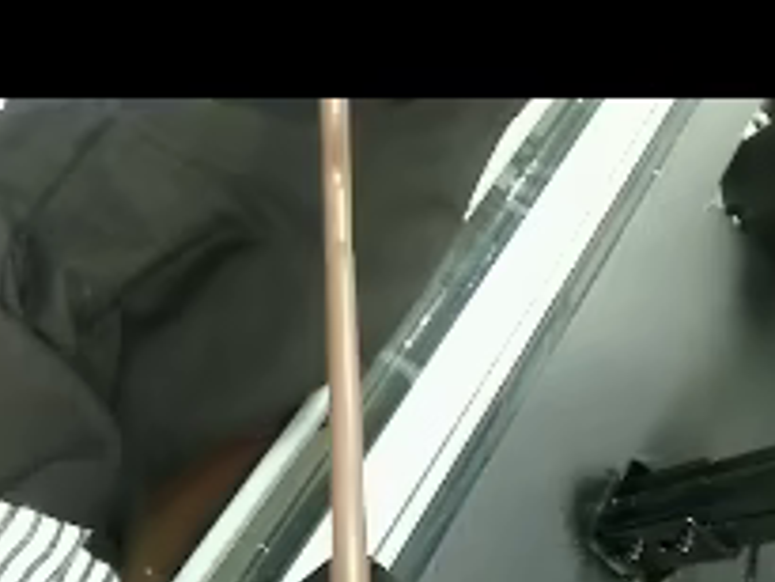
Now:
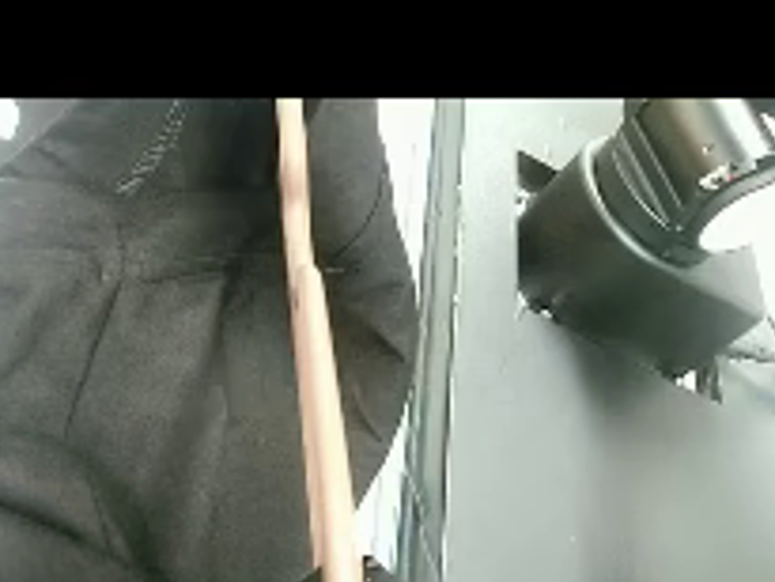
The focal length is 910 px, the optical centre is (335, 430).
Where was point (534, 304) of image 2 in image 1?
[730, 208]
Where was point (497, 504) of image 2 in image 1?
[616, 334]
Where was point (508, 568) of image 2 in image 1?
[603, 380]
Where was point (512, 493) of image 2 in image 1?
[633, 332]
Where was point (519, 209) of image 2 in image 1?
[754, 126]
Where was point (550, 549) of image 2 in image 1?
[645, 384]
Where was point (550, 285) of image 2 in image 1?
[749, 195]
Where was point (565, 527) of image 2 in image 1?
[666, 375]
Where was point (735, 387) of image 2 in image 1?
out of view
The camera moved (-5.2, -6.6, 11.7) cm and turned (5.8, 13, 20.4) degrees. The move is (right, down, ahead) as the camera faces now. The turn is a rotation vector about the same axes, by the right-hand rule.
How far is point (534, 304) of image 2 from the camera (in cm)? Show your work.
Same point in image 1: (730, 208)
Lens distortion: small
With the camera's turn undone = (730, 208) rotated by (-5.8, -13, -20.4) degrees = (425, 234)
Shift in x = 425 - 534 = -109 px
Pixels from centre = 425 - 335 = 90 px
Depth = (focal length * move right - pixels from centre * move ahead) / shift = (910 * (-5.2) - 90 * 11.7) / (-109) = (-4732 - 1053) / (-109) = -5785 / (-109) = 53.1 cm
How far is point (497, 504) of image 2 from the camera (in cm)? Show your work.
Same point in image 1: (616, 334)
Lens distortion: small
With the camera's turn undone = (616, 334) rotated by (-5.8, -13, -20.4) degrees = (371, 375)
Shift in y = 375 - 504 = -129 px
Pixels from centre = 375 - 430 = -55 px
Depth = (focal length * move down - pixels from centre * move ahead) / shift = (910 * (-6.6) - (-55) * 11.7) / (-129) = (-6006 - (-643.5)) / (-129) = -5362.5 / (-129) = 41.6 cm
